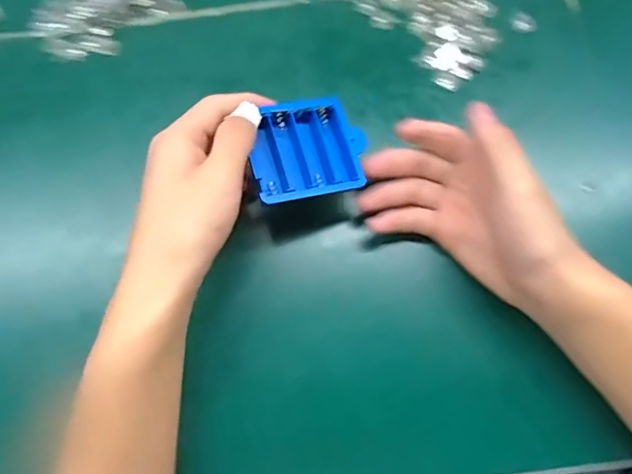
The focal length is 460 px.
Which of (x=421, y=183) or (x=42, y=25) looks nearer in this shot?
(x=421, y=183)

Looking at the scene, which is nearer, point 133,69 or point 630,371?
point 630,371

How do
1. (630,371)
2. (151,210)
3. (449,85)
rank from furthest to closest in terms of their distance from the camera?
(449,85) → (630,371) → (151,210)

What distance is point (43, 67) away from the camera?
359mm

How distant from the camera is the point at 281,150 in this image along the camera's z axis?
0.978 feet

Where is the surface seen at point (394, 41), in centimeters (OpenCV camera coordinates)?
(6.2, -15.4, 36.7)

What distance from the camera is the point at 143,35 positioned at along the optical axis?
36.6cm

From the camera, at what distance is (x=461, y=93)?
0.36 meters

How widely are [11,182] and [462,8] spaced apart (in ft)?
1.24

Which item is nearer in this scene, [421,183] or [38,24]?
[421,183]

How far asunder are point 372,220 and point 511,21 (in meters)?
0.21

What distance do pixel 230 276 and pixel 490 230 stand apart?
6.98 inches

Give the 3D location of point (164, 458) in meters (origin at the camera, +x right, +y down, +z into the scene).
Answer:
(-0.090, 0.132, 0.273)

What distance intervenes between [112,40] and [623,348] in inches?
16.47

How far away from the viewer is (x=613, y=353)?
0.28 m

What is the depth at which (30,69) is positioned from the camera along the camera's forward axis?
359 millimetres

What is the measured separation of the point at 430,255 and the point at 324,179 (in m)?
0.10

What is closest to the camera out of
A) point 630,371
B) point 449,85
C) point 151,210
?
point 151,210

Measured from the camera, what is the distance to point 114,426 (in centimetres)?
23.0

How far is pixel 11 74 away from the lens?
0.36m

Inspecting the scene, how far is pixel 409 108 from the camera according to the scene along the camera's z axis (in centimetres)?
35.8

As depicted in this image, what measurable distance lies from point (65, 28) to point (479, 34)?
1.080 ft

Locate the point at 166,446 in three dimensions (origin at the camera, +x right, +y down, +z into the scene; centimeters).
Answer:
(-9.0, 12.6, 27.5)
